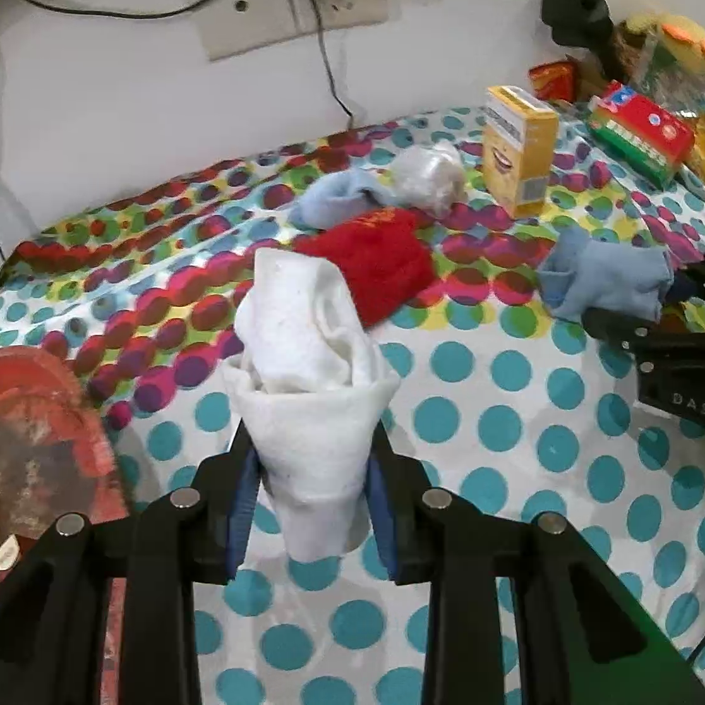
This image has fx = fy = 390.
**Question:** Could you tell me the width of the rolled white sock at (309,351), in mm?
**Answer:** 42 millimeters

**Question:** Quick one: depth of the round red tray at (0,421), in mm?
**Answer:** 236 millimeters

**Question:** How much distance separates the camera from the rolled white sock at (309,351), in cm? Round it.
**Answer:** 10 centimeters

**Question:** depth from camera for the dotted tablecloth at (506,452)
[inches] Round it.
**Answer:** 6 inches

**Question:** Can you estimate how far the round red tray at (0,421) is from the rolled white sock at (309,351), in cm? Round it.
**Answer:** 30 centimeters

